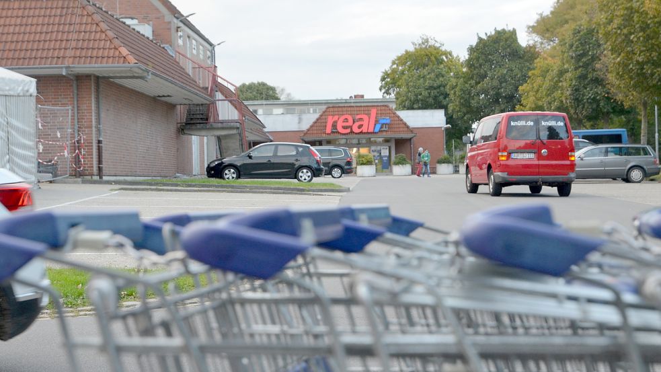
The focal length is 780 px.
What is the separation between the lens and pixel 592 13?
4788cm

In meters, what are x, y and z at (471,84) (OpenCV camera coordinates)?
(12.50, -8.99, 69.12)

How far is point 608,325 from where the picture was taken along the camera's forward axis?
172 centimetres

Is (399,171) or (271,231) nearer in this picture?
(271,231)

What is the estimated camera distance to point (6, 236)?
5.43ft

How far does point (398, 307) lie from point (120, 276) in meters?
0.67

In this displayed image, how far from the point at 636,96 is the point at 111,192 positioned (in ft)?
73.7

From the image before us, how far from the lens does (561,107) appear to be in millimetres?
51938

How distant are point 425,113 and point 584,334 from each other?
61.1 metres

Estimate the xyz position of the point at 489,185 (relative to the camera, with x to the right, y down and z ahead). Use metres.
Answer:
(4.12, -0.02, 20.28)

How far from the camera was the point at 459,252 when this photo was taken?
171cm

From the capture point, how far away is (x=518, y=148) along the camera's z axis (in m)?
18.9

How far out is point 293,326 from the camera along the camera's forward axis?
2154 mm

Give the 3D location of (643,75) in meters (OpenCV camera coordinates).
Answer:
(11.96, -4.22, 29.88)

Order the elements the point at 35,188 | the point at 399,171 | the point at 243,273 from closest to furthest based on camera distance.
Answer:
the point at 243,273, the point at 35,188, the point at 399,171

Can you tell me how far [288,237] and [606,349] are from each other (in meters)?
0.70

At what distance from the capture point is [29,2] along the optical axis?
2416 centimetres

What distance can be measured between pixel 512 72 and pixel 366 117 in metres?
16.4

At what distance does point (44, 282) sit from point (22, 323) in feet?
1.10

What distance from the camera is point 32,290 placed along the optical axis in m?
4.42

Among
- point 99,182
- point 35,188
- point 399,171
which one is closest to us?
point 35,188

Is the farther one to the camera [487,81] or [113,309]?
[487,81]

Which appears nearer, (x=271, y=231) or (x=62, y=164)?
(x=271, y=231)
